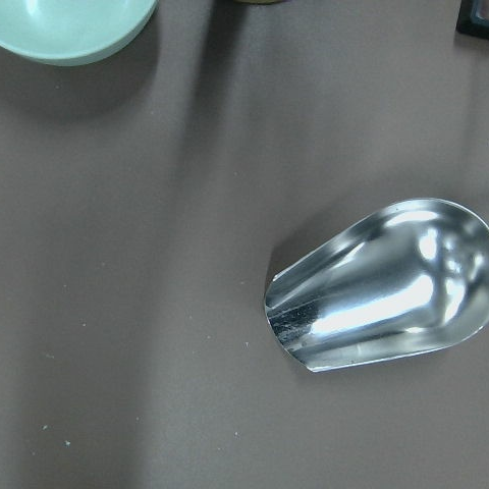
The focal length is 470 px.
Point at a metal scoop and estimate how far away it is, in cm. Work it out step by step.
Pixel: (384, 286)
Edges: (383, 208), (416, 355)
Size in pixels = √((416 − 383)² + (355 − 208)²) = 151 px
Physical size ≈ 9.6 cm
Depth = focal length × physical size / size in pixels = 470 × 9.6 / 151 = 29.9 cm
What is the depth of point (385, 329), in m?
0.308
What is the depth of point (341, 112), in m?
0.334
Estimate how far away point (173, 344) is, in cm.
33.2
